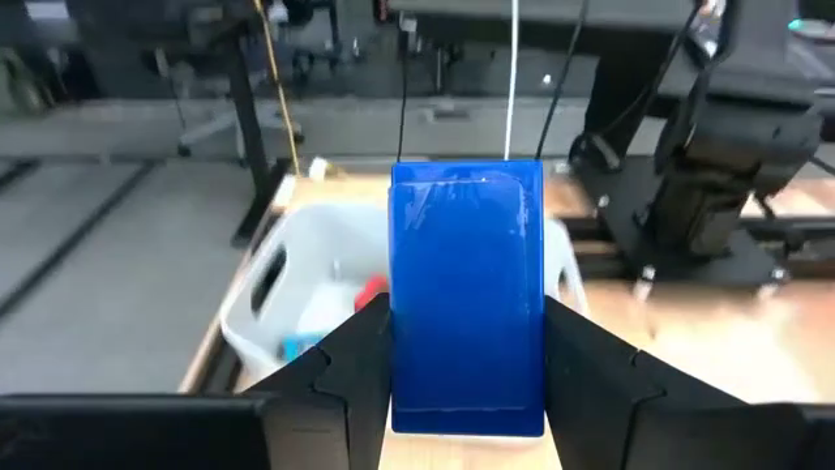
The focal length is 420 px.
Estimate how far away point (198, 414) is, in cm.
3.5
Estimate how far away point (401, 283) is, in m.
0.096
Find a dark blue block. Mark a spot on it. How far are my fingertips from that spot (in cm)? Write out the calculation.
Where the fingertips would meet: pixel (460, 313), depth ≈ 11.0 cm
Dark blue block: pixel (465, 206), depth ≈ 9.5 cm
Forward = object depth - fingertip depth = 9.5 - 11.0 = -1.5 cm
Right of the fingertips ≈ 0.0 cm
Down from the fingertips ≈ -2.6 cm
Distance = sqrt(forward^2 + right^2 + down^2) = sqrt((-1.5)^2 + 0.0^2 + (-2.6)^2) = 3.0 cm
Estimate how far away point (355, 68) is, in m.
3.160
